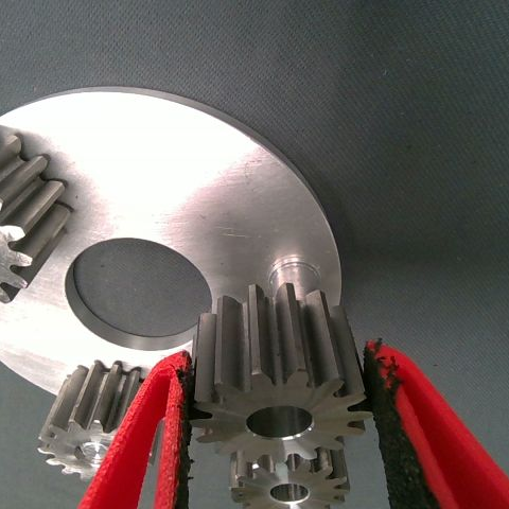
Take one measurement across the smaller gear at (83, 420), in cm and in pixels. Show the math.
Actual span ≈ 3.8 cm
Opposite edges: (61, 465), (109, 369)
Apparent span = √((109 - 61)² + (465 - 369)²) = 107 px
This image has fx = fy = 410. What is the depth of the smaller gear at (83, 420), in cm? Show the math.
Depth = focal length · actual span / apparent span = 410 · 3.8 / 107 = 14.6 cm
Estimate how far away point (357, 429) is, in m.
0.09
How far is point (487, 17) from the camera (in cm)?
9.8
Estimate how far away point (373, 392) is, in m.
0.09
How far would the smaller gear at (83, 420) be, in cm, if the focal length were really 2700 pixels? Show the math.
Depth = focal length · actual span / apparent span = 2700 · 3.8 / 107 = 95.9 cm
